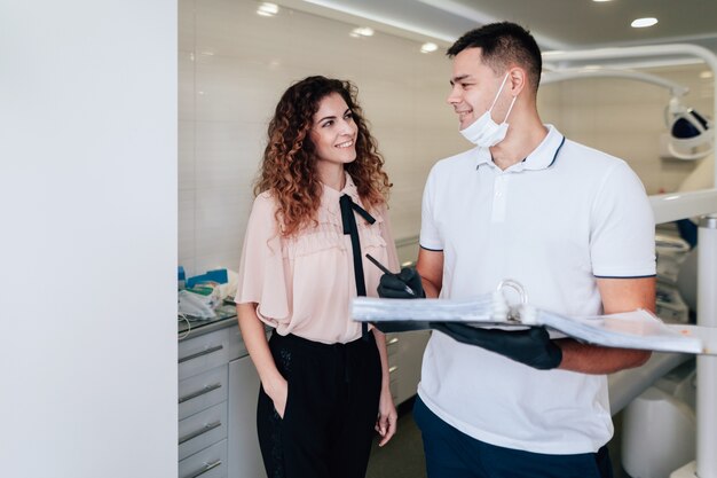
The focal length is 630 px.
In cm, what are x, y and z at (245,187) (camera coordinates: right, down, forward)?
(-55, -25, 309)

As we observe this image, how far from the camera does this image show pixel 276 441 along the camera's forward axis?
196 centimetres

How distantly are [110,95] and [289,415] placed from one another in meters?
1.03

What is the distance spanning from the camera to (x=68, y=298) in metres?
1.47

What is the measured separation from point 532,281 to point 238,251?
195cm

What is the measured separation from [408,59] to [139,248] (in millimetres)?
3099

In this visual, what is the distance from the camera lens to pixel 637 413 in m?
3.07

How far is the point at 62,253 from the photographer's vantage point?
1450 millimetres

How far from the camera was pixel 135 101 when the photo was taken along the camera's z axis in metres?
1.55

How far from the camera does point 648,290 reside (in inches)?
52.2

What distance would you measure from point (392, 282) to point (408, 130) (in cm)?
304

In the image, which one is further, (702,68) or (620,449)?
(702,68)

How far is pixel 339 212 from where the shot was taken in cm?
206

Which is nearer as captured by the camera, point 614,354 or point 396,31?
point 614,354

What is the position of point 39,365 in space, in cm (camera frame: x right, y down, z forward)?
(-73, 29, 144)

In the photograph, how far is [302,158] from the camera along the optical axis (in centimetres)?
205

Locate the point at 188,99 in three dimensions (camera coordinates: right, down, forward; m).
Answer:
(-0.75, -0.61, 2.79)

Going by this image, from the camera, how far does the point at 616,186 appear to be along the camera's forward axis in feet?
4.40

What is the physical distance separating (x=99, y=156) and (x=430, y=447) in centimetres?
107

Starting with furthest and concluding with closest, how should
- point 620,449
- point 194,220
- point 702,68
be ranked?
1. point 702,68
2. point 620,449
3. point 194,220

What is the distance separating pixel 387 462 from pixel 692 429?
1.46 metres

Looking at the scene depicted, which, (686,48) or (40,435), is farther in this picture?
(686,48)

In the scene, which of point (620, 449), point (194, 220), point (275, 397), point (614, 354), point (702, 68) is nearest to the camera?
point (614, 354)
